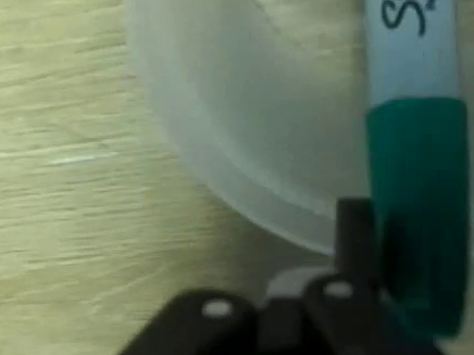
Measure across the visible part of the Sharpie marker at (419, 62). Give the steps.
True span ≈ 2.1 cm
Opposite edges: (366, 64), (459, 61)
Span in the image = sqrt((459 - 366)^2 + (64 - 61)^2) = 93 px
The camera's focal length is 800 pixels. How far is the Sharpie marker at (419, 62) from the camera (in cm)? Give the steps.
Distance = focal length * true span / span in the image = 800 * 2.1 / 93 = 18.1 cm
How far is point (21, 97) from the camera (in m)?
0.237
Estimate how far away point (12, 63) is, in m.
0.232
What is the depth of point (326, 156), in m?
0.217
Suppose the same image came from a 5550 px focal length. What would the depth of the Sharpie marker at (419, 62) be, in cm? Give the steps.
Distance = focal length * true span / span in the image = 5550 * 2.1 / 93 = 125.3 cm
